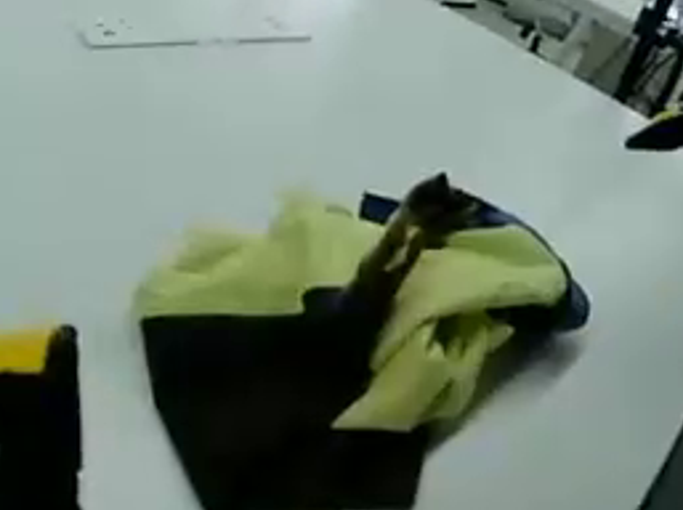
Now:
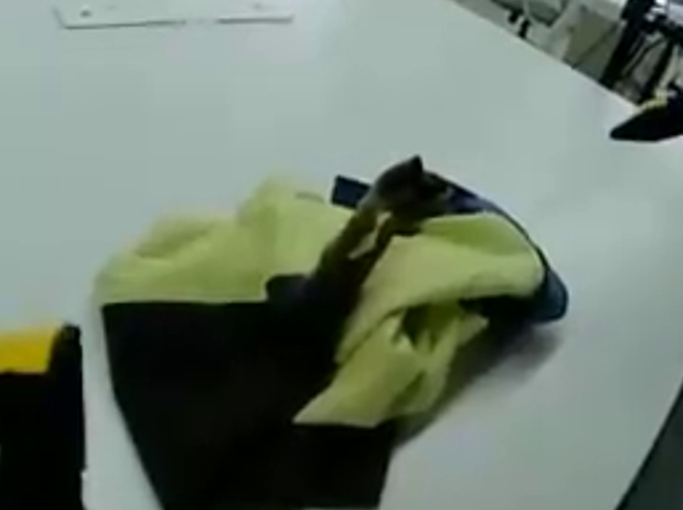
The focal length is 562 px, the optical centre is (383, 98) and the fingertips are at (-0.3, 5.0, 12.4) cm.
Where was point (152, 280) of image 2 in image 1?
[191, 293]
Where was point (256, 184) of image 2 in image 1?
[281, 198]
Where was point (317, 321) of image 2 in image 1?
[351, 331]
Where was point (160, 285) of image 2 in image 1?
[199, 298]
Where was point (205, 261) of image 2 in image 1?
[241, 275]
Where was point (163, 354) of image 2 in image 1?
[189, 363]
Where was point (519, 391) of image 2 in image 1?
[545, 397]
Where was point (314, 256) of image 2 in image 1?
[350, 269]
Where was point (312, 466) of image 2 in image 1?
[335, 470]
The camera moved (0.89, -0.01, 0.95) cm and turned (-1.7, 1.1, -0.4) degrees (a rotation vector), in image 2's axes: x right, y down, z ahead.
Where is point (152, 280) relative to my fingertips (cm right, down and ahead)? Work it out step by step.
In image 1: (191, 293)
Lens distortion: too large to triangulate
Depth by eye ≈ 24.3 cm
Right of the camera ≈ -11.1 cm
Down from the camera ≈ 8.7 cm
From the fingertips = (right, down, depth) - fingertips = (-11.1, 8.7, 24.3) - (-0.3, 5.0, 12.4) = (-10.8, 3.7, 11.9) cm
Would closing now pinch that exact spot? no
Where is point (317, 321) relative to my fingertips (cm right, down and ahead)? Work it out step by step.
In image 1: (351, 331)
Lens distortion: large, but it mostly cancels out here
Corrected for the turn = (351, 331) rotated by (1.7, -1.1, 0.4) degrees = (339, 312)
Shift in x = 339 - 317 = 22 px
Pixels from centre = 339 - 383 = -44 px
Depth = (focal length · move right - pixels from centre · move ahead) / shift = (562 · 0.89 - (-44) · 0.95) / 22 = (500.18 - (-41.8)) / 22 = 541.98 / 22 = 24.6 cm
Right of the camera ≈ -3.1 cm
Down from the camera ≈ 10.4 cm
From the fingertips = (right, down, depth) - fingertips = (-3.1, 10.4, 24.6) - (-0.3, 5.0, 12.4) = (-2.8, 5.4, 12.2) cm
Would closing now pinch that exact spot? no
